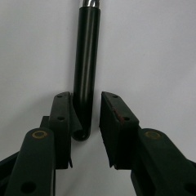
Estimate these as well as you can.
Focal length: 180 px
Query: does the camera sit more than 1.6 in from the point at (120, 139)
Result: Yes
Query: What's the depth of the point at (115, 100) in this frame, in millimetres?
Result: Approx. 88 mm
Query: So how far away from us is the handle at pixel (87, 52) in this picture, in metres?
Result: Approx. 0.086 m
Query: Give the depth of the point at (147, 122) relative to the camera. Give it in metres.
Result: Approx. 0.123 m
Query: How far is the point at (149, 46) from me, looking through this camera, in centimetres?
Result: Approx. 11.9 cm
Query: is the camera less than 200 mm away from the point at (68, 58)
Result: Yes
